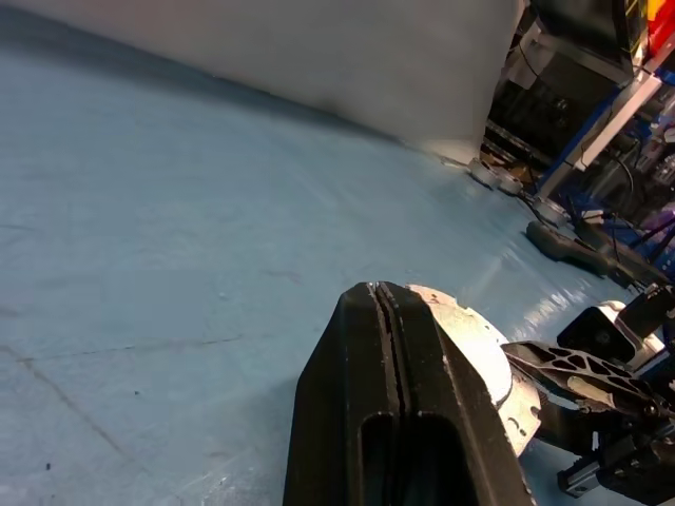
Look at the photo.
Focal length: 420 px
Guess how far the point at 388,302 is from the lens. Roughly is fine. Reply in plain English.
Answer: The depth is 0.08 m.
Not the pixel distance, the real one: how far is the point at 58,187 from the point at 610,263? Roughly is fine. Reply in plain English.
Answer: About 0.90 m apart.
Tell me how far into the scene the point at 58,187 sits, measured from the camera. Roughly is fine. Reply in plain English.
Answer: 0.25 m, roughly.
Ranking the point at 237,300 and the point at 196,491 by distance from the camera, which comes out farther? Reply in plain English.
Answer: The point at 237,300 is the more distant one.
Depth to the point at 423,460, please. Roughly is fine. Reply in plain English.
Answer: 0.06 m from the camera.
